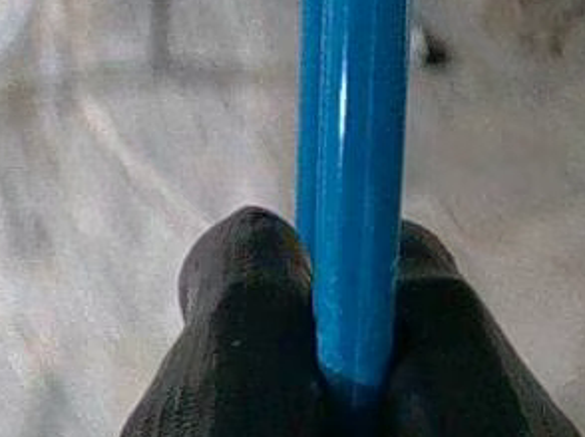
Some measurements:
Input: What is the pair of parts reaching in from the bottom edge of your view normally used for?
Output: Gripping and holding objects
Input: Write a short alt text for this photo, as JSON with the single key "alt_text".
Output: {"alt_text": "Glossy blue bar between two black gripper fingers, against a blurry pale grey background"}
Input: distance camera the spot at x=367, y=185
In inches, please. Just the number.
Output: 2.5
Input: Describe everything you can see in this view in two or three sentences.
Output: A shiny blue, bar-like object runs down from the top of the view and ends between two dark, rounded fingertips at the bottom. Behind them is a pale grey, blurry surface with faint streaks and a few darker patches.
